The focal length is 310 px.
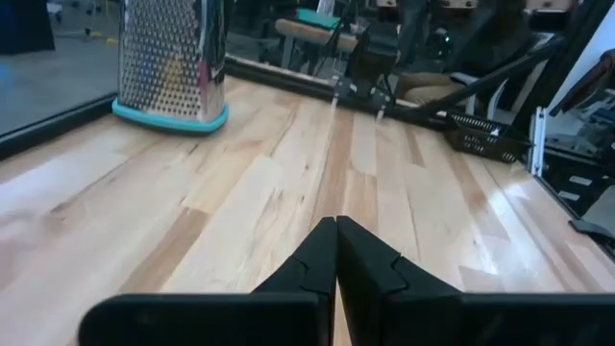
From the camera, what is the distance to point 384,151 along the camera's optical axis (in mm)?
555

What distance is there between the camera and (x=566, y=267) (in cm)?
37.3

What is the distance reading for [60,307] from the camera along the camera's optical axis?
0.208 metres

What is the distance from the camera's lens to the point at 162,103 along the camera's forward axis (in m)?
0.424

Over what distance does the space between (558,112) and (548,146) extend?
3.929 meters

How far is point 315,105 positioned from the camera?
2.256ft

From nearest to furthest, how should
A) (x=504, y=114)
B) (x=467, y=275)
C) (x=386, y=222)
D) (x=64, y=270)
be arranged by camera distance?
1. (x=64, y=270)
2. (x=467, y=275)
3. (x=386, y=222)
4. (x=504, y=114)

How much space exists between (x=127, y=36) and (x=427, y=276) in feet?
1.529

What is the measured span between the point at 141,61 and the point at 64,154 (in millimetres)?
149

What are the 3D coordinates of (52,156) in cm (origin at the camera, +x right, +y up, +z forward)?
(-28.6, 2.2, 34.2)

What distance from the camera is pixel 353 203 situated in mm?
392

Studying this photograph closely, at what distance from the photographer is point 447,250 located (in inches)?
13.88

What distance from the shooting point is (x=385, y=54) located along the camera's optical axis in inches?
25.86

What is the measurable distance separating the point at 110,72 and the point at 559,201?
3292 mm

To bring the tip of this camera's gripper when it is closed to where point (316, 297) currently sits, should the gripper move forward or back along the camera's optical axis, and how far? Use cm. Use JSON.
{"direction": "back", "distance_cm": 7.3}

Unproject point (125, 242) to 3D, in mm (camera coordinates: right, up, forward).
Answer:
(-158, -57, 264)

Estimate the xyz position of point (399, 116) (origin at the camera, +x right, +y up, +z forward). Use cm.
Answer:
(20.7, 13.7, 71.9)

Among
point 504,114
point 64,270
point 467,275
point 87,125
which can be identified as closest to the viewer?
point 64,270

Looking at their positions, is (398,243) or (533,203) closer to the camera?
(398,243)

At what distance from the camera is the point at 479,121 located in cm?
68.8

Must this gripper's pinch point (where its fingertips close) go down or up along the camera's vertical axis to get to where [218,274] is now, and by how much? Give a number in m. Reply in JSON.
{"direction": "down", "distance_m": 0.063}

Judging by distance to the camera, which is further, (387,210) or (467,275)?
(387,210)

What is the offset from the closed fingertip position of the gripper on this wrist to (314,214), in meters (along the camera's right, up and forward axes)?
(-0.004, -0.025, 0.246)

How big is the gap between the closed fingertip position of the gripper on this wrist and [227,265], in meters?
0.188

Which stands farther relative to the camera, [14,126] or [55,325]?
[14,126]

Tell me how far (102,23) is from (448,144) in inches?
178.36

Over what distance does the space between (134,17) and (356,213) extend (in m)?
0.371
